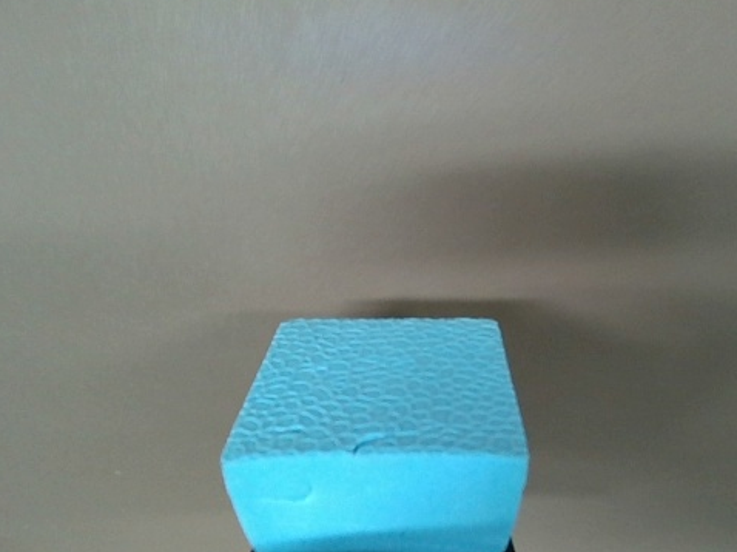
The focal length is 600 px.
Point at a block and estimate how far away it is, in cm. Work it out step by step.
Pixel: (375, 454)
Endpoints: (228, 492), (521, 492)
Apparent span = 521 − 228 = 293 px
Real span ≈ 5.7 cm
Distance = focal length × real span / apparent span = 600 × 5.7 / 293 = 11.7 cm
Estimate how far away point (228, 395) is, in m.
0.233
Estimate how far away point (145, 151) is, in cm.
20.3
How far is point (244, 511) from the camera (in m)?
0.118
